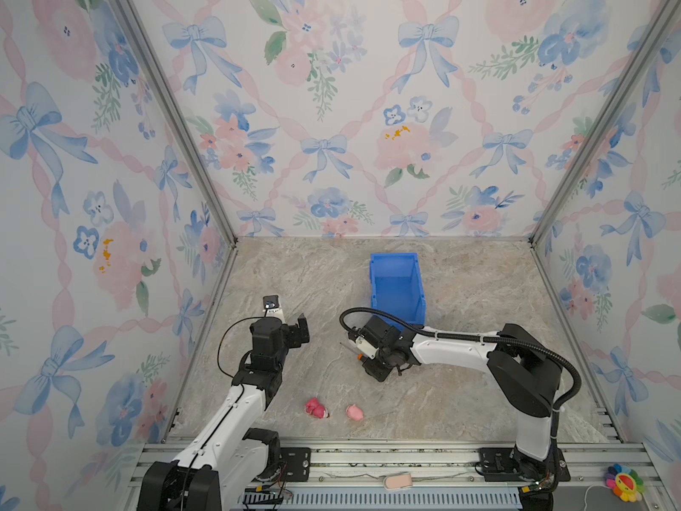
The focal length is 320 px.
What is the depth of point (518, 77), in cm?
82.6
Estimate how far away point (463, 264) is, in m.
1.149
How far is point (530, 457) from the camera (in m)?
0.639
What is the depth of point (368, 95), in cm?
86.4
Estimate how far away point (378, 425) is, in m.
0.818
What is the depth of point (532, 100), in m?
0.870
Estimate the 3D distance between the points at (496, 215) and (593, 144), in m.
0.349
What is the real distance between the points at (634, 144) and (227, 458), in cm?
112.4
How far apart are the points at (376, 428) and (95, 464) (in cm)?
59.7
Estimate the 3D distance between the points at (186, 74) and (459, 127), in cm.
74.7
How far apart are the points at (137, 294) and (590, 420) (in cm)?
116.5
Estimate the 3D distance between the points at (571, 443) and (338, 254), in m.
0.876
